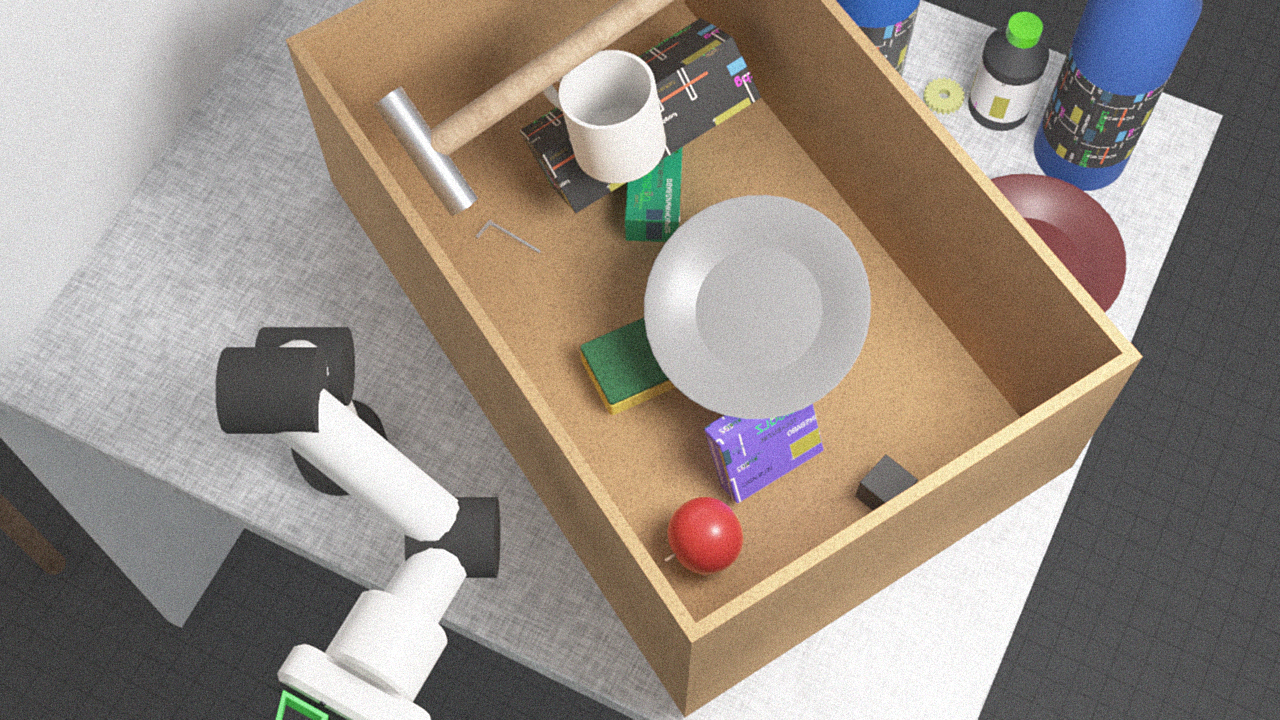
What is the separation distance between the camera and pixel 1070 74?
1424mm

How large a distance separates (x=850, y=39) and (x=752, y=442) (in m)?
0.340

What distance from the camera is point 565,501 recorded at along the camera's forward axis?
1292mm

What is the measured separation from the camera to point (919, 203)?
1391 millimetres

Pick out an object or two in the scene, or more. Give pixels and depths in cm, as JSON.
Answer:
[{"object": "hammer", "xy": [500, 101], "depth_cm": 134.2}, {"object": "gear", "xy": [940, 102], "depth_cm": 156.9}]

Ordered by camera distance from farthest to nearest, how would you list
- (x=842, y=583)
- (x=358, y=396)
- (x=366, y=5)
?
1. (x=358, y=396)
2. (x=366, y=5)
3. (x=842, y=583)

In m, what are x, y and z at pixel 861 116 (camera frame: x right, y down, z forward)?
(0.189, -0.208, 1.403)

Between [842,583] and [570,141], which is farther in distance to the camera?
[570,141]

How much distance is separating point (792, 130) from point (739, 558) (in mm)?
424

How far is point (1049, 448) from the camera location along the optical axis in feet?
4.242

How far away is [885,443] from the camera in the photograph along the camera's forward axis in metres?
1.422

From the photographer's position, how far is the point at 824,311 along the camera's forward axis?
137.0cm

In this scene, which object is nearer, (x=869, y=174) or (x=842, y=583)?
(x=842, y=583)

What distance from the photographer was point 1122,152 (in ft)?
4.865

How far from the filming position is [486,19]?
145.9 centimetres

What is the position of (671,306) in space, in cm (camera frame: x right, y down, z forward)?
(2.7, -4.5, 138.5)

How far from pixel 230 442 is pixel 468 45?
0.410 m

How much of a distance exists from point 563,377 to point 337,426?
0.329m
